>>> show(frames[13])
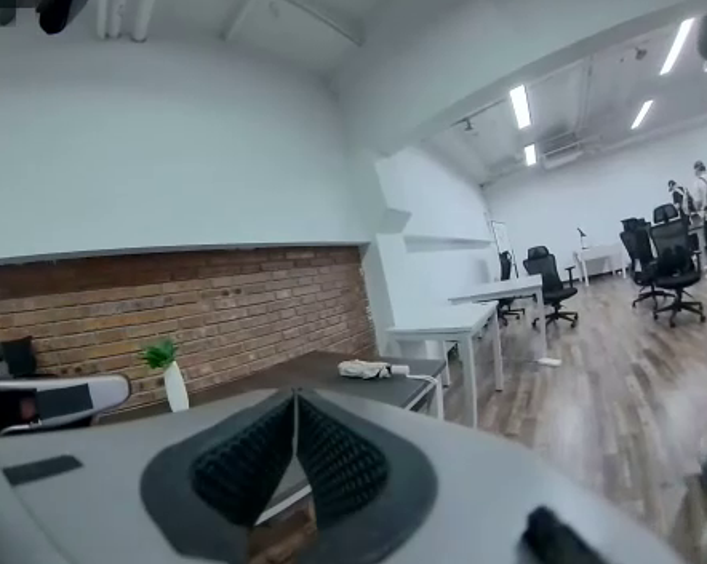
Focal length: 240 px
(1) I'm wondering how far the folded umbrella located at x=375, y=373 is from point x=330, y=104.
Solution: 229 centimetres.
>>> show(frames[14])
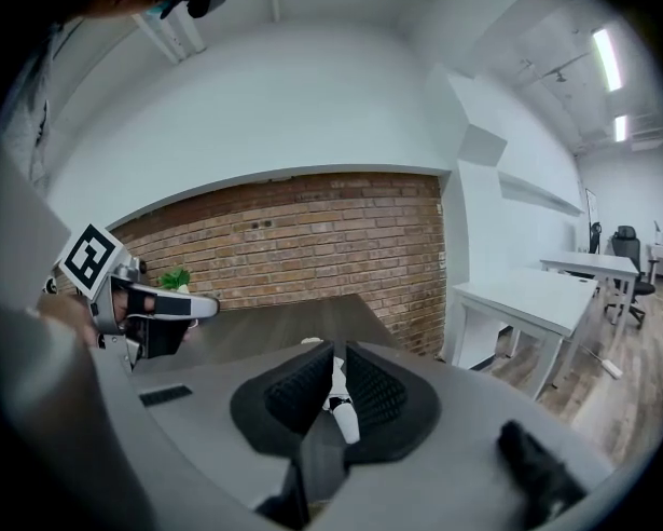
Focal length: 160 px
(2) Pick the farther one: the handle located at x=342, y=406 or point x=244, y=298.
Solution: Point x=244, y=298.
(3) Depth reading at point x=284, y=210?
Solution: 85 centimetres.
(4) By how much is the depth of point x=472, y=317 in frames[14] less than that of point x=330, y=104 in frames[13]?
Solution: 116 centimetres.
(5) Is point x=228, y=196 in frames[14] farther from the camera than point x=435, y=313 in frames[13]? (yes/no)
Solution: No.
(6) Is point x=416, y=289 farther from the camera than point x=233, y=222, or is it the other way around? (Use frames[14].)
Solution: Point x=416, y=289.
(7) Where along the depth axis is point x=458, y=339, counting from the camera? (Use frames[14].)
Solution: 79 centimetres.
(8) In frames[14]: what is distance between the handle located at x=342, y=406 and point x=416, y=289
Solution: 92 centimetres.
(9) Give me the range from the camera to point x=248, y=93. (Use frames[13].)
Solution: 128 centimetres.
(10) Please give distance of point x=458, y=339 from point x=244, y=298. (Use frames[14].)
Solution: 131 centimetres.
